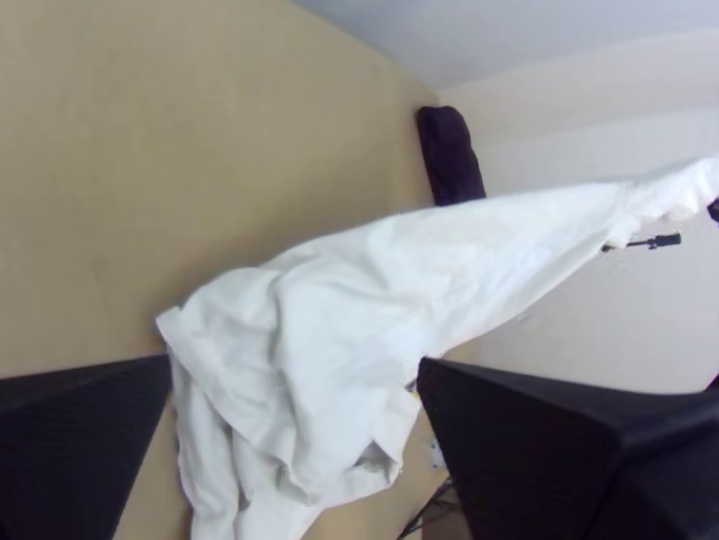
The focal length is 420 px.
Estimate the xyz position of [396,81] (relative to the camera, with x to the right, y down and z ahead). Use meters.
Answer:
(0.074, -0.333, 0.698)

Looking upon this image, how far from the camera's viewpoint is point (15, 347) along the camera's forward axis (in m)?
0.185

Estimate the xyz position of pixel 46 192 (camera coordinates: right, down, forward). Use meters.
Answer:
(-0.196, -0.050, 0.210)

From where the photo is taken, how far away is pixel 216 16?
350 mm

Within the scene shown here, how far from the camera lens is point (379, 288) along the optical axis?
11.63 inches

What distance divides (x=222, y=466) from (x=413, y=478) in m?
0.406

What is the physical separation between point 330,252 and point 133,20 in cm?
25.6

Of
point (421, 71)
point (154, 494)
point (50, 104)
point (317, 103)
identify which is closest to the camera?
point (50, 104)

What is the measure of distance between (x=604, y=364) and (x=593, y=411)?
1814 mm

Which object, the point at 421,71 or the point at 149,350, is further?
the point at 421,71

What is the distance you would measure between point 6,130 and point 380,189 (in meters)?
0.471

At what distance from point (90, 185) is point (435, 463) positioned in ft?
2.166

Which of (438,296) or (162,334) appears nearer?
(162,334)

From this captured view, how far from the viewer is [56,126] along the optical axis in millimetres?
216

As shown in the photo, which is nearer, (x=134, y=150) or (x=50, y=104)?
(x=50, y=104)

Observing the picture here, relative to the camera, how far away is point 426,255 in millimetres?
302

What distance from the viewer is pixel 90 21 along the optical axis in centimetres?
23.4

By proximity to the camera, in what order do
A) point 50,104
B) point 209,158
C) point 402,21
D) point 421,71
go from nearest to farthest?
point 50,104 → point 209,158 → point 402,21 → point 421,71

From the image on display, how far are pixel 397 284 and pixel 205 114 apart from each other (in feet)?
0.716

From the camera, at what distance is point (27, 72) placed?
0.194m

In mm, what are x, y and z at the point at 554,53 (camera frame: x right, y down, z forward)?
(558, -576, 955)

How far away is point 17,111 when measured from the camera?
0.625ft

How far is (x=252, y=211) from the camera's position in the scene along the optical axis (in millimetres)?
370
